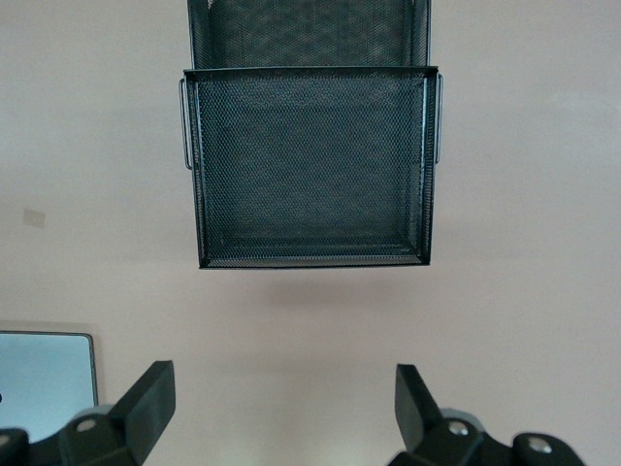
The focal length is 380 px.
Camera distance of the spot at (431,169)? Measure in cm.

The camera is 38.9 cm from the spot at (431,169).

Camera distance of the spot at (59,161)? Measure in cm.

The camera is 52.5 cm from the spot at (59,161).

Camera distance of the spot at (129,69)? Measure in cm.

The camera is 50.3 cm from the spot at (129,69).

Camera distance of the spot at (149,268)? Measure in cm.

The camera is 55.6 cm from the spot at (149,268).

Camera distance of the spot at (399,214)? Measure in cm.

The camera is 53.4 cm from the spot at (399,214).

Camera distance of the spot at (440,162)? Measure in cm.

The camera is 53.2 cm from the spot at (440,162).

